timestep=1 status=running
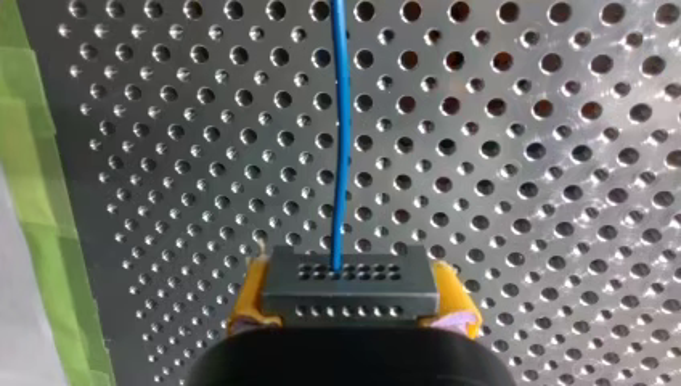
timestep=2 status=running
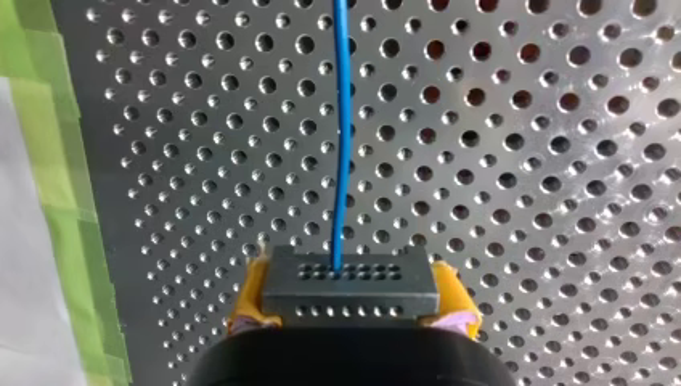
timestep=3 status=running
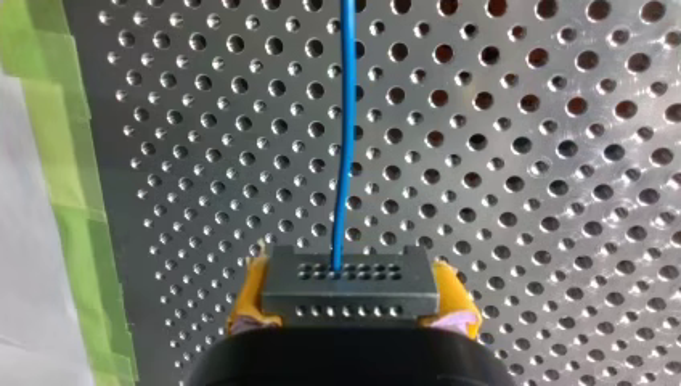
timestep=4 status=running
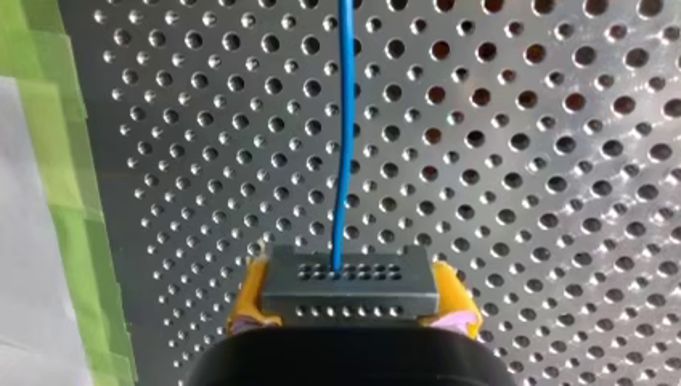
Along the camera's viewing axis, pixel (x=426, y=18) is 21.3 cm out.
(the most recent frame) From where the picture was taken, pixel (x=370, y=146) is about 24.8 cm away.
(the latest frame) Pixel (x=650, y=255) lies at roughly 24.1 cm from the camera.
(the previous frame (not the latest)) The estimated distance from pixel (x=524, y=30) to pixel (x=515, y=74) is 1.9 cm.
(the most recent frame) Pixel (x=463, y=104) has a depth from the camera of 22.6 cm.
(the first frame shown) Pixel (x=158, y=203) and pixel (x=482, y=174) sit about 18.1 cm from each other.
